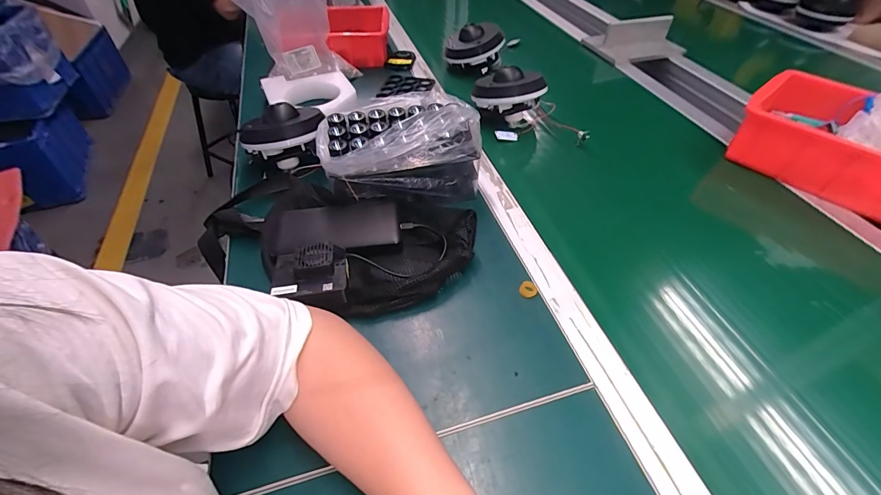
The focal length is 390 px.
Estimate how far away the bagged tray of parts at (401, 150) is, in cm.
53.6
